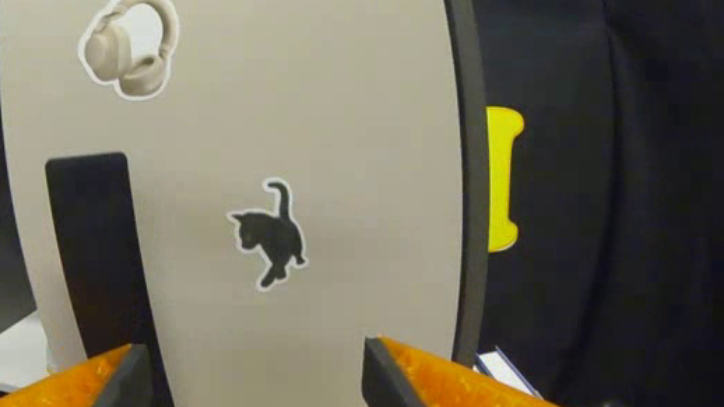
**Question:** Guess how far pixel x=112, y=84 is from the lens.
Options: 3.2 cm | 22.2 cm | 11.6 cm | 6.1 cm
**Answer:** 22.2 cm

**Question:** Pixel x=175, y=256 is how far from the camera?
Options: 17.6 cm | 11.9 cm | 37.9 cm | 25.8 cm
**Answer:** 25.8 cm

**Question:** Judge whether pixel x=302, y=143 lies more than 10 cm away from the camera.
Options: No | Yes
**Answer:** Yes

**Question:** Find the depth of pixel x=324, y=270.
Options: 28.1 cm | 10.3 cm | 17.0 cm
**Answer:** 28.1 cm

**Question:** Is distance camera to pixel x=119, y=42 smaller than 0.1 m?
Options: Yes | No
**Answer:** No

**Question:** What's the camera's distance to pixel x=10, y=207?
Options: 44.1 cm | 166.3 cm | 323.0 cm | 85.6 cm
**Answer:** 44.1 cm

